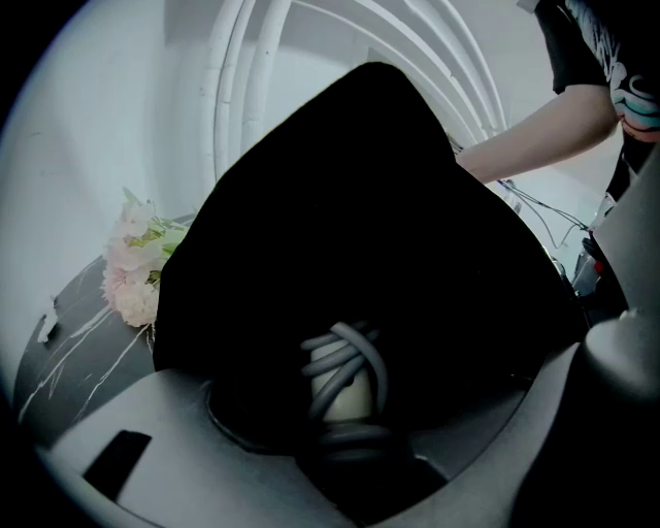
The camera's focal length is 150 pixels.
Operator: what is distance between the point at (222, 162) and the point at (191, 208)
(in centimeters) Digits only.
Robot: 24.6
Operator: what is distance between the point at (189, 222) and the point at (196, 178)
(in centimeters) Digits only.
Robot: 31.5
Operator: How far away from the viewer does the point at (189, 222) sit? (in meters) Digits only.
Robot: 0.295
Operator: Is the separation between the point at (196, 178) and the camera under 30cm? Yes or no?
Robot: no
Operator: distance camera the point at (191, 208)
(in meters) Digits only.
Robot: 0.516
